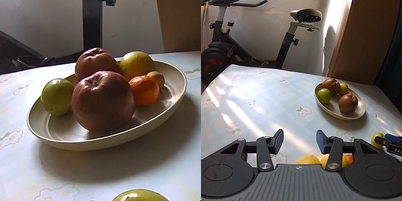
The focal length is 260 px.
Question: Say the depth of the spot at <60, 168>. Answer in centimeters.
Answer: From the viewpoint of this photo, the spot at <60, 168> is 26.1 cm away.

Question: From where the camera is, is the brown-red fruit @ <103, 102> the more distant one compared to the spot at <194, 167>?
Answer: yep

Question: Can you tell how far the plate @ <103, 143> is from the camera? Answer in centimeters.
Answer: In camera coordinates, the plate @ <103, 143> has a depth of 24.2 cm.

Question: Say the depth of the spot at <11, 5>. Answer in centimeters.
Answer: The depth of the spot at <11, 5> is 121.8 cm.

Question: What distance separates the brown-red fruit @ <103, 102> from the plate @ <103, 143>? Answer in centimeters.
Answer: The segment joining the brown-red fruit @ <103, 102> and the plate @ <103, 143> has a length of 4.0 cm.

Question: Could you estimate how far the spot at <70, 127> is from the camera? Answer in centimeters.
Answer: The image puts the spot at <70, 127> at a depth of 31.6 cm.

